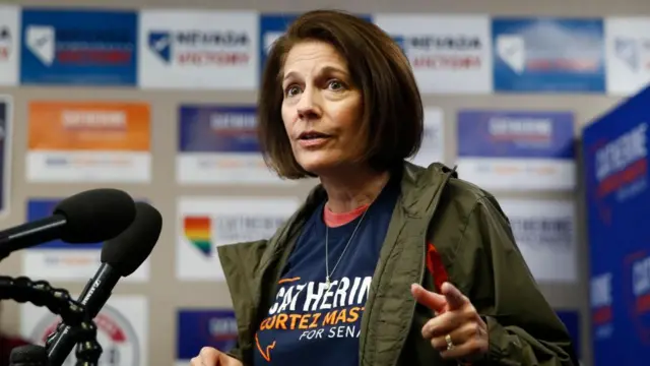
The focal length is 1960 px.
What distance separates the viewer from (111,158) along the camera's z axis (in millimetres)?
8273

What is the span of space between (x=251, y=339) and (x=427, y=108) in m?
4.66

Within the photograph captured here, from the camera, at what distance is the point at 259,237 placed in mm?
8242

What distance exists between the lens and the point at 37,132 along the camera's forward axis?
8281 millimetres

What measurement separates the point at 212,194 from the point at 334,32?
4438mm

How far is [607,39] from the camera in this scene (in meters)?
8.65

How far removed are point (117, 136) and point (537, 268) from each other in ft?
6.18

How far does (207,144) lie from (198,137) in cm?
5

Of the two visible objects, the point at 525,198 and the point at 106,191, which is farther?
the point at 525,198

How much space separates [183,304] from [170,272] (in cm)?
14

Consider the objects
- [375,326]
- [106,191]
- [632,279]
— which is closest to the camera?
[106,191]

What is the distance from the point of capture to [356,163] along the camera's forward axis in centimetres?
385

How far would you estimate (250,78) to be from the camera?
847 centimetres

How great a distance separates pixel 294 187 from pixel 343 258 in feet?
15.0

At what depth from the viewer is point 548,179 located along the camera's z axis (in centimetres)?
852

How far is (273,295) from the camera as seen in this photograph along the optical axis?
396 centimetres

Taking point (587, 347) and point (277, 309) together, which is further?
point (587, 347)

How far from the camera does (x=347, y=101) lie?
384 cm

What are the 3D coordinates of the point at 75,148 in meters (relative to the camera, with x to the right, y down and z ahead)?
(-1.06, -0.14, 8.29)

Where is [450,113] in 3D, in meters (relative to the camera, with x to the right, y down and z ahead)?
(0.55, -0.30, 8.52)

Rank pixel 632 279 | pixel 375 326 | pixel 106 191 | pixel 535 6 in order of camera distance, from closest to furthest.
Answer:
pixel 106 191, pixel 375 326, pixel 632 279, pixel 535 6

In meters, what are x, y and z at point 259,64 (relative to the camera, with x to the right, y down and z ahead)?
(-0.28, -0.51, 8.48)
